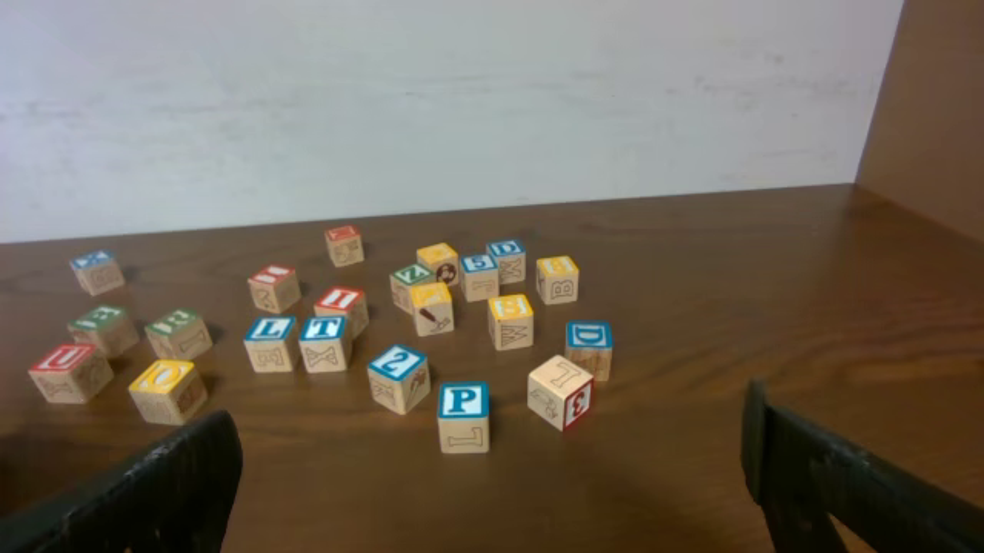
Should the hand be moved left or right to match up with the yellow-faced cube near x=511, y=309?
Right, judging by the image.
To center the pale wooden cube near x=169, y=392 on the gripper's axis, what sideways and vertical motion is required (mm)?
Shift 202 mm left and 127 mm down.
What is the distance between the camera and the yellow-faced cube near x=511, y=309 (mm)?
Looks like 381 mm.
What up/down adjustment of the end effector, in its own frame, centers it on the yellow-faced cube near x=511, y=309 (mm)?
Move 111 mm down.
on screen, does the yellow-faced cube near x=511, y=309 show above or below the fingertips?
The yellow-faced cube near x=511, y=309 appears above the fingertips in the image.
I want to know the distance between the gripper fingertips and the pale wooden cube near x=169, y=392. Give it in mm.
Distance is 299 mm.
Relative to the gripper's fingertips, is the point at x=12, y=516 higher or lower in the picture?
In the picture, the point at x=12, y=516 appears lower than the gripper's fingertips.
